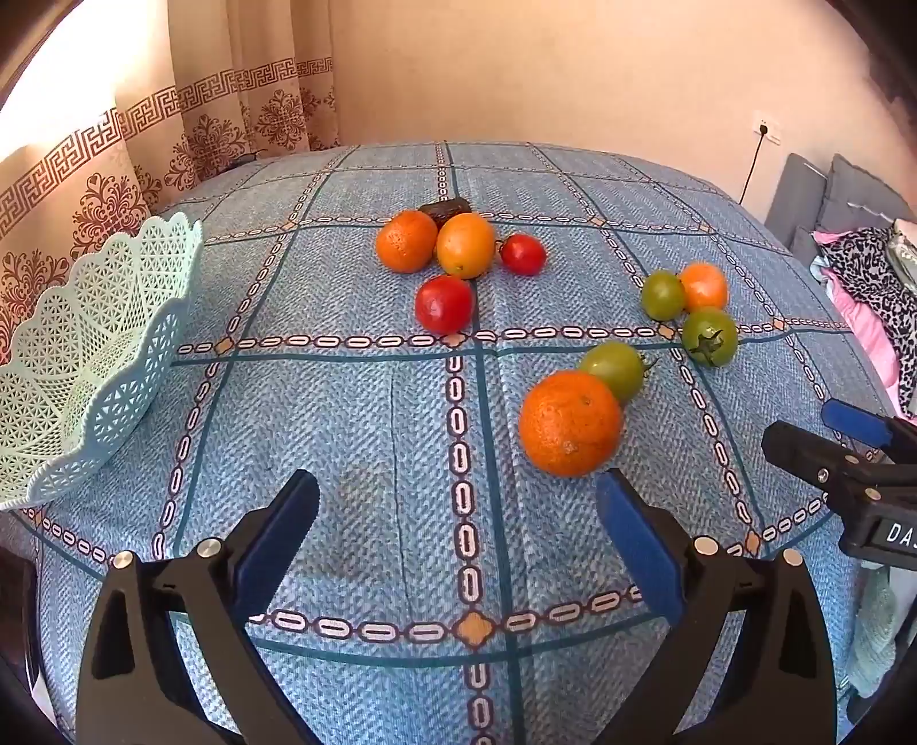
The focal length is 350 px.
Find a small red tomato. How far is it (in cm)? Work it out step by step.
Pixel: (444, 304)
Endpoints: (444, 275), (444, 335)
Apparent size = 335 − 275 = 60 px
Actual size ≈ 2.9 cm
Depth = focal length × actual size ÷ apparent size = 350 × 2.9 ÷ 60 = 16.9 cm
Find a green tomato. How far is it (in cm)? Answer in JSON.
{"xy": [708, 334], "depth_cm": 14.9}
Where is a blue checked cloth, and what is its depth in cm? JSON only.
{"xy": [457, 596], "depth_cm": 10.0}
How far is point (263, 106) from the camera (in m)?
0.485
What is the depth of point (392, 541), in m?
0.111
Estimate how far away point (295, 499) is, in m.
0.088
